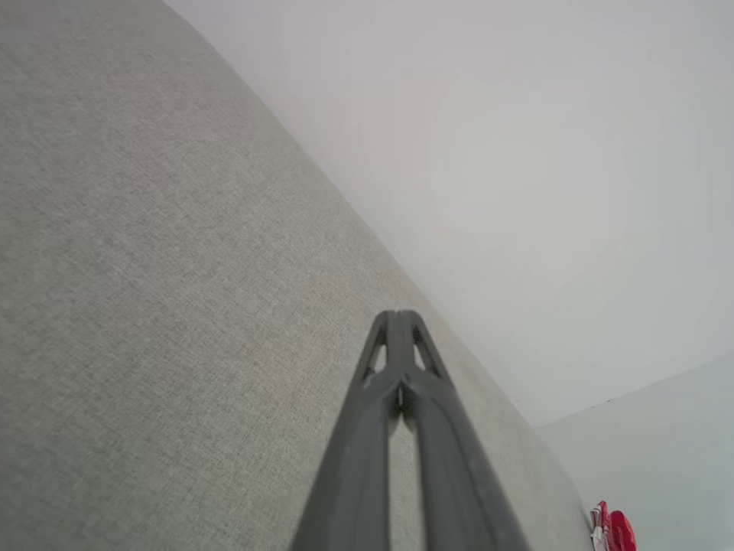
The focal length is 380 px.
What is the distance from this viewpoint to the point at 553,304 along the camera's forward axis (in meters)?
0.673

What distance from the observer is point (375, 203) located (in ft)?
2.070

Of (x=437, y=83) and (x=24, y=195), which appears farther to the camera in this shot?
(x=437, y=83)

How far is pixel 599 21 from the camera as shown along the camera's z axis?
43.4 cm

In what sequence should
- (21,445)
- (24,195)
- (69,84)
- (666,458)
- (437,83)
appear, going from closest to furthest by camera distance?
1. (21,445)
2. (24,195)
3. (69,84)
4. (437,83)
5. (666,458)

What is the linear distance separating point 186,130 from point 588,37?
49.4 cm

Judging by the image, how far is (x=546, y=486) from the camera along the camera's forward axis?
49.1cm

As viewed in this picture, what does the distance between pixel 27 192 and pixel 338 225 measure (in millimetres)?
248

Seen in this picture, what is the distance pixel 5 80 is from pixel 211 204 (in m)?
0.117

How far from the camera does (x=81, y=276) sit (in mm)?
176

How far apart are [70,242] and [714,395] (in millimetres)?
1051

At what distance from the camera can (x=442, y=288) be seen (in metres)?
0.695

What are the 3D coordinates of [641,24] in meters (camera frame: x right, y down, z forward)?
(0.348, -0.321, 0.431)

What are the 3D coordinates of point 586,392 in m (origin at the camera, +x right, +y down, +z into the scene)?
(0.469, 0.250, 0.772)

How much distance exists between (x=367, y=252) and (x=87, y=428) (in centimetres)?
29.2

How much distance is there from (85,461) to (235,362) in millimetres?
77

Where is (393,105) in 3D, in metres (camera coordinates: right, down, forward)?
(0.039, -0.254, 0.553)

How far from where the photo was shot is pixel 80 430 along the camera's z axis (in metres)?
0.151

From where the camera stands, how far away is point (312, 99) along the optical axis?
568mm

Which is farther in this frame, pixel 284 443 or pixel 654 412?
pixel 654 412

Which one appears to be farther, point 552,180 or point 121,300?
point 552,180

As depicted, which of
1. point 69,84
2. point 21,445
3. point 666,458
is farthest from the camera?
point 666,458

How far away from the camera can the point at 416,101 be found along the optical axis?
0.543 m
